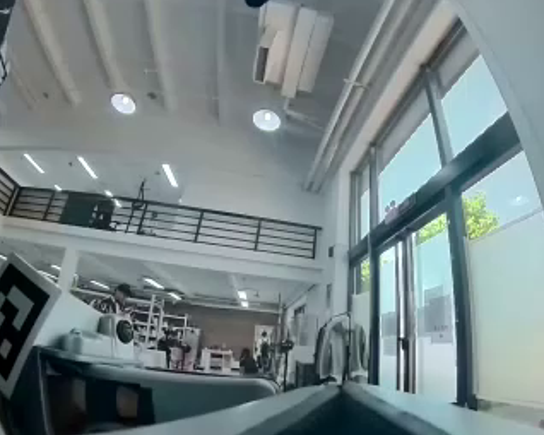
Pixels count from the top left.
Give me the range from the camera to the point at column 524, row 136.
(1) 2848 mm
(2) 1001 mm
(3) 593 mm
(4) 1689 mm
(2) 1001 mm
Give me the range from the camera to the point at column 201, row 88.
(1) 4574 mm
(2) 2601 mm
(1) 4574 mm
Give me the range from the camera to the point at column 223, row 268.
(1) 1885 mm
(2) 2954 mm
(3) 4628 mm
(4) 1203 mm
(3) 4628 mm
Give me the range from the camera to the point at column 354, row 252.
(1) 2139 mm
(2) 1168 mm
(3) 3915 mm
(3) 3915 mm
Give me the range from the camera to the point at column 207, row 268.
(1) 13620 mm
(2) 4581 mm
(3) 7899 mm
(2) 4581 mm
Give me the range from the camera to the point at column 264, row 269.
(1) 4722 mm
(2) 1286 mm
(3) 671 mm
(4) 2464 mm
(1) 4722 mm
